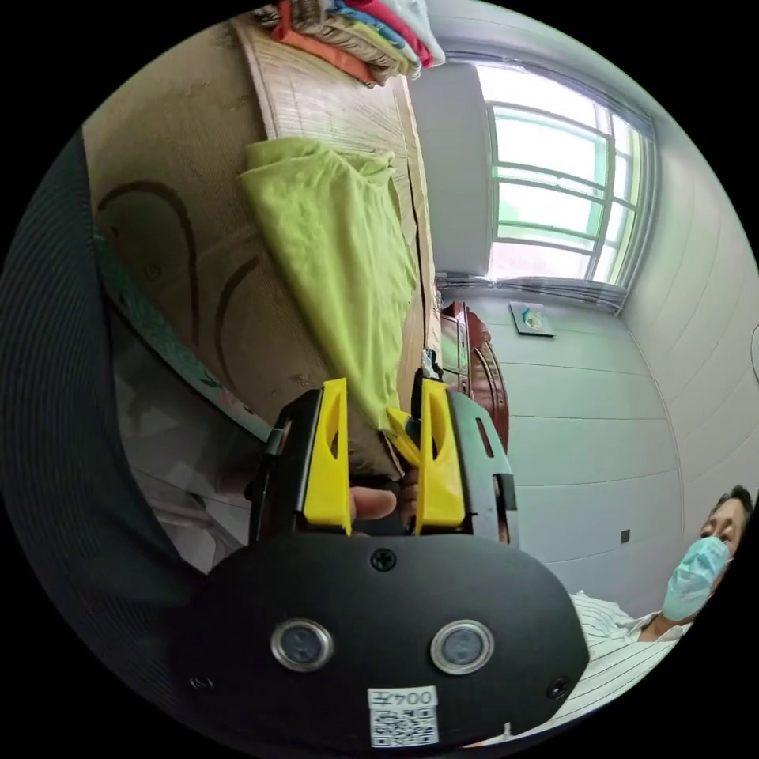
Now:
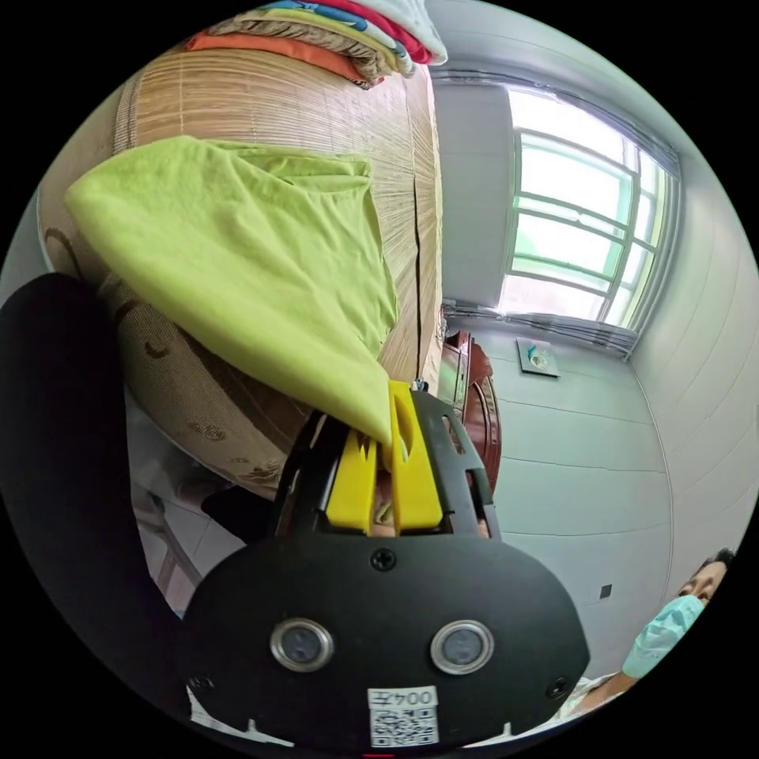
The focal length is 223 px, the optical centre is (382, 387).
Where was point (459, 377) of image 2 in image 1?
[460, 345]
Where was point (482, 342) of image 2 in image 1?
[477, 310]
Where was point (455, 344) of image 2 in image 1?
[452, 314]
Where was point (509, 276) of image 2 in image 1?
[496, 243]
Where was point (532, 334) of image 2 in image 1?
[524, 297]
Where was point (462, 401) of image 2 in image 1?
[466, 367]
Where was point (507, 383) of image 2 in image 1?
[505, 346]
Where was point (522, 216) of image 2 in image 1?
[502, 184]
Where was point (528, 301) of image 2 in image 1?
[516, 266]
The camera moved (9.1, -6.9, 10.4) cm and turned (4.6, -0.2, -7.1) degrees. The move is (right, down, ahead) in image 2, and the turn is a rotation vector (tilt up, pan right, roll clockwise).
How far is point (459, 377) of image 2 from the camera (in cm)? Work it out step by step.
Same point in image 1: (460, 345)
Lens distortion: small
With the camera's turn undone = (460, 345) rotated by (-4.6, 0.2, 7.1) degrees = (464, 373)
Parallax in x = 464 - 459 = 5 px, too small to triangulate
Depth ≈ 220.2 cm
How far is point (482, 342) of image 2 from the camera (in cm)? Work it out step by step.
Same point in image 1: (477, 310)
Lens distortion: too large to triangulate
Depth ≈ 281.9 cm
